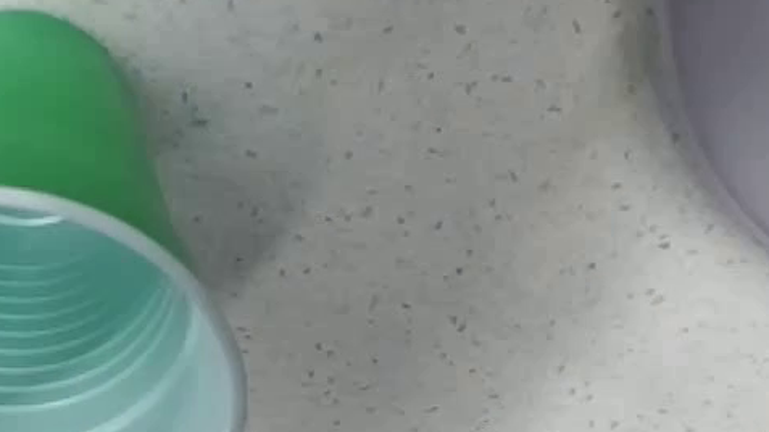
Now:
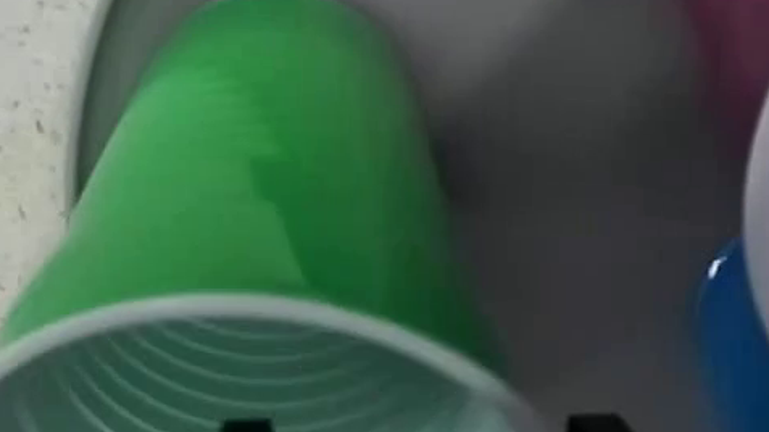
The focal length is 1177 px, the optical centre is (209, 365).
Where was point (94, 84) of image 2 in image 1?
out of view
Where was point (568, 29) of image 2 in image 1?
out of view
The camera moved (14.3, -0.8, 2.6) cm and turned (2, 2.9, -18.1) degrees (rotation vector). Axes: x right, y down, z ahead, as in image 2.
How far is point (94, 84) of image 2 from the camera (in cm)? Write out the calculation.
Same point in image 1: out of view, so can't triangulate
Estimated depth: about 24.2 cm
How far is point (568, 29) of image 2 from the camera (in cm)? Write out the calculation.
Same point in image 1: out of view, so can't triangulate
Estimated depth: about 23.9 cm
